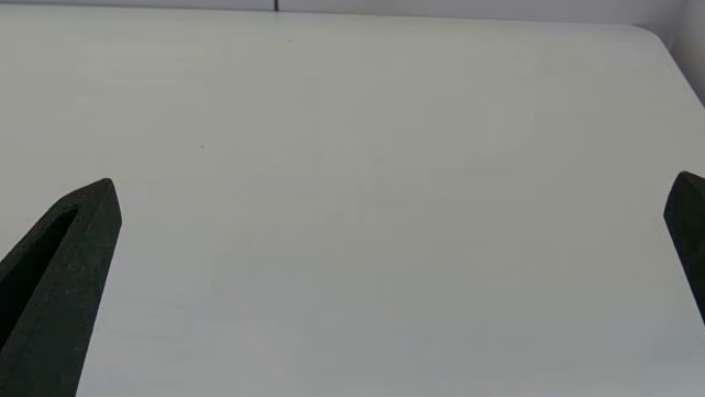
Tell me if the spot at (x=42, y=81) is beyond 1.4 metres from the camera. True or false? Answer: False
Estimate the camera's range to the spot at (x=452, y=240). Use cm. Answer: 44.5 centimetres
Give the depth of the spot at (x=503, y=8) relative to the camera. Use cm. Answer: 68.0 centimetres
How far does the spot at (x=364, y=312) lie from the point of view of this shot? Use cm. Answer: 39.5 centimetres
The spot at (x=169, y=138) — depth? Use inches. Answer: 20.6 inches
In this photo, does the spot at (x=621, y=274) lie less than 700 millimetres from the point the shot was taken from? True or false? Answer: True
